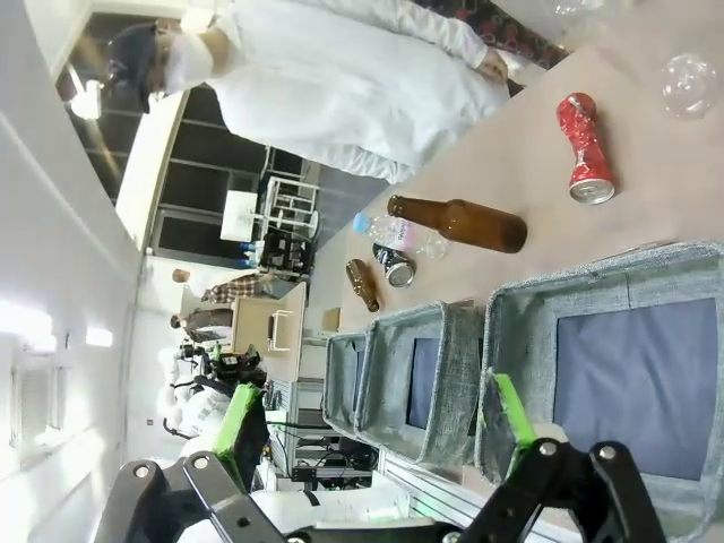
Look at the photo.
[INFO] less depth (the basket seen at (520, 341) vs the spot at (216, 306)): The basket seen at (520, 341).
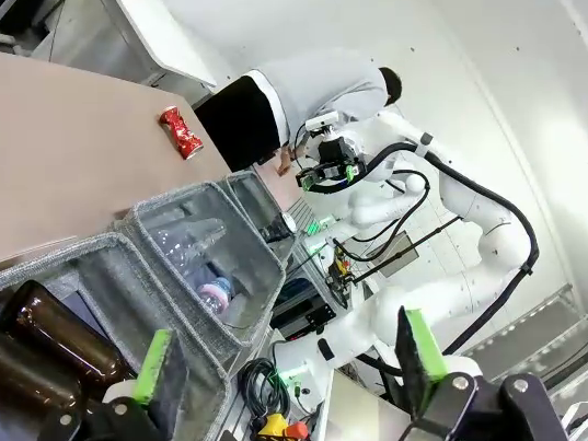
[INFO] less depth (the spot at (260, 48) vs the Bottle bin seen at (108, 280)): The Bottle bin seen at (108, 280).
